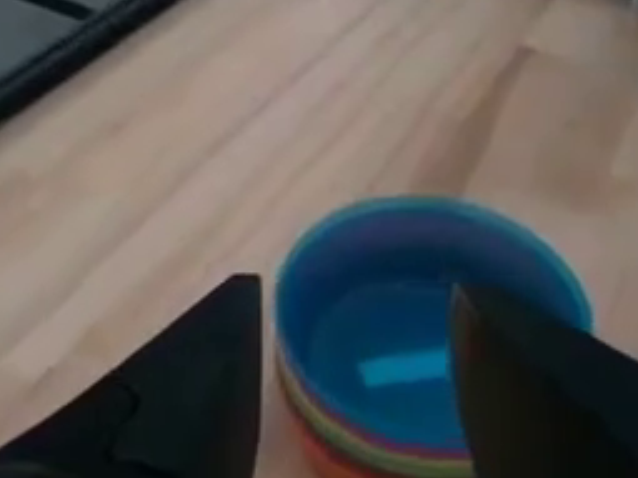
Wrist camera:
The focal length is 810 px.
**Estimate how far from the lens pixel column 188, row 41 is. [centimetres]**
59.0 centimetres.

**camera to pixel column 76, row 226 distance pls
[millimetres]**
451 millimetres.

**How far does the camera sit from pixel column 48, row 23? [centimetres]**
232.2 centimetres.

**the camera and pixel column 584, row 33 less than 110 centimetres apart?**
Yes.

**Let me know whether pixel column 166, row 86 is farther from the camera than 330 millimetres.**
Yes.

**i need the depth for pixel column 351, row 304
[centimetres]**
35.8 centimetres.

